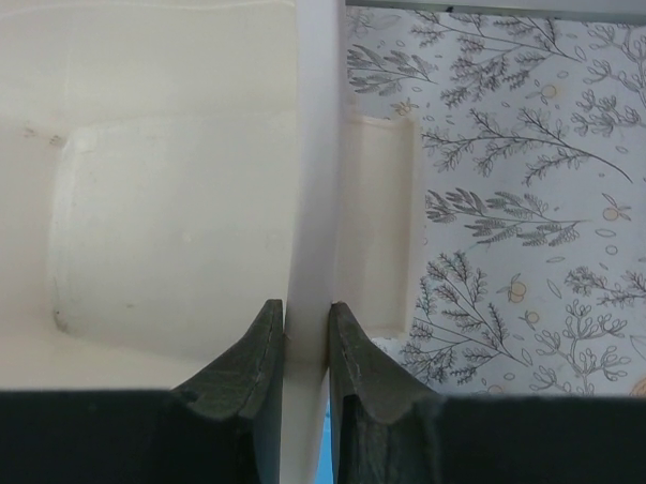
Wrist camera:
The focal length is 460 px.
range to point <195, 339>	0.352 m
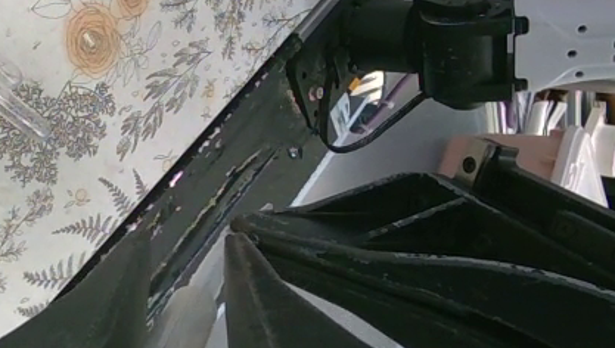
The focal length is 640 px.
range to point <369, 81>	0.640 m
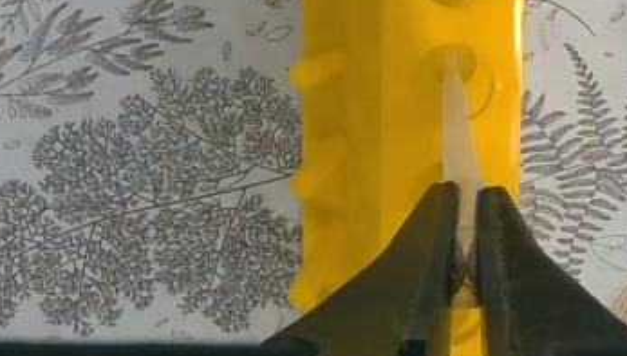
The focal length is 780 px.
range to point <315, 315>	0.090 m
